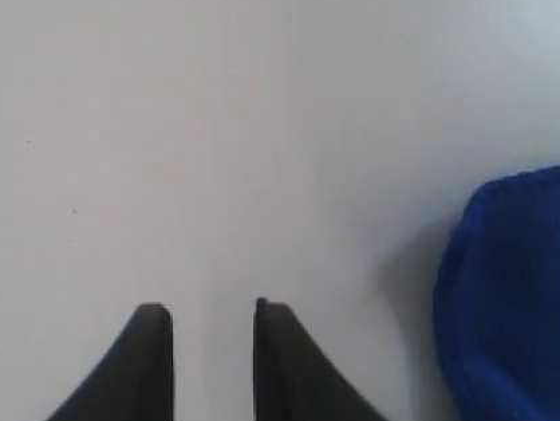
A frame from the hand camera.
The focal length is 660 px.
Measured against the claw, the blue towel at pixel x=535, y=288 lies right.
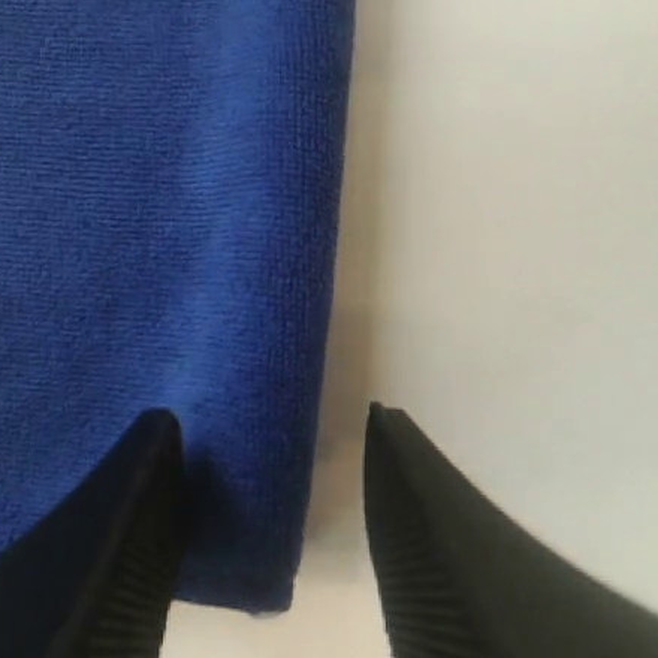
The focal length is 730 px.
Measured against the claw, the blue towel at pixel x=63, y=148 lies left.
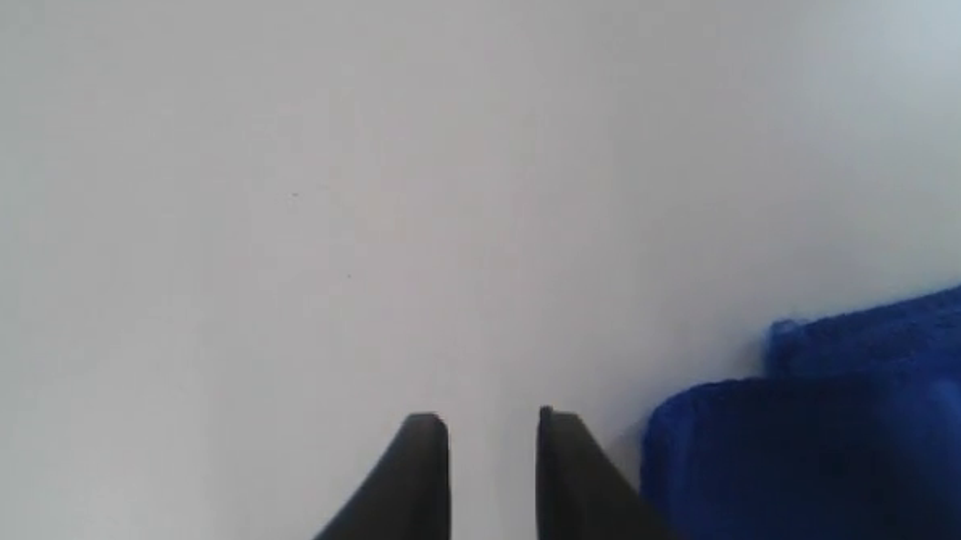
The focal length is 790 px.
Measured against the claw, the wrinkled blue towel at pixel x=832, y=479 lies right.
